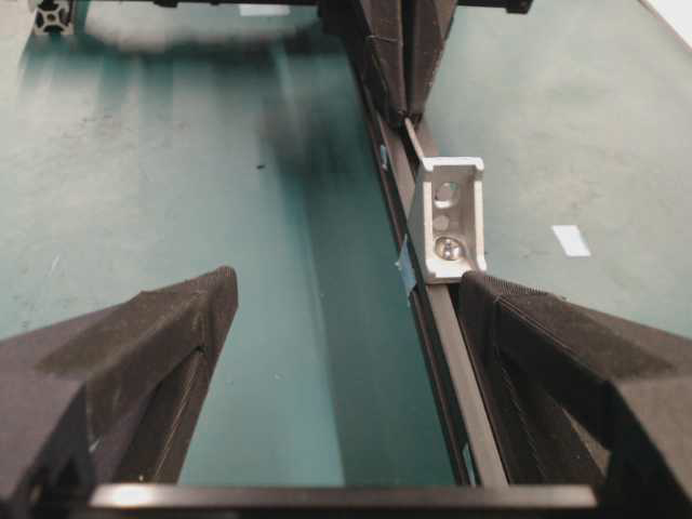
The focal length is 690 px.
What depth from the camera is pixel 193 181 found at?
11.55 inches

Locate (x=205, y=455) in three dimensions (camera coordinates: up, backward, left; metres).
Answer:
(-0.060, -0.206, 0.039)

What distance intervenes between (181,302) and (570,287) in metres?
0.183

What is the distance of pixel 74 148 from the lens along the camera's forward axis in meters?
0.302

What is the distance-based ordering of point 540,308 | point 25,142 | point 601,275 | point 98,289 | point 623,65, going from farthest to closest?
point 623,65, point 25,142, point 601,275, point 98,289, point 540,308

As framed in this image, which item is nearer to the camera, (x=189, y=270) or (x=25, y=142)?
(x=189, y=270)

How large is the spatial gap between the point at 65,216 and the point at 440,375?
0.162 meters

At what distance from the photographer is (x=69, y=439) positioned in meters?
0.088

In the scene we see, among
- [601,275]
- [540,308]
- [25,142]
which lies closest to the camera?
[540,308]

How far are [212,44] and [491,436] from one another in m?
0.276

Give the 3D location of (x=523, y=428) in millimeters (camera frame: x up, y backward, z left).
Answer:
(-33, -132, -36)

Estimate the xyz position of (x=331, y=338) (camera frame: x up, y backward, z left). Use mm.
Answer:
(-29, -240, 1)

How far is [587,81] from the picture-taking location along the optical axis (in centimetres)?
37.9

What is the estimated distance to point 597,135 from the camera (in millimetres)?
342

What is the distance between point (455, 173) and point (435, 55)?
64 mm

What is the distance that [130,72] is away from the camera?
1.143 feet

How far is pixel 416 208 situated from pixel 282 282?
66 mm

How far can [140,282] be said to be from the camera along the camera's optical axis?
0.824 feet

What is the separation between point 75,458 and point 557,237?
23.7cm

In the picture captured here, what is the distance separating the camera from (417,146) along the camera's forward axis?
24.4 centimetres

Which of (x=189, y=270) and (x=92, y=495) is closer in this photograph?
(x=92, y=495)

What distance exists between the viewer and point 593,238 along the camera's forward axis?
0.288 m

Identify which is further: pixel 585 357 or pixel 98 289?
pixel 98 289
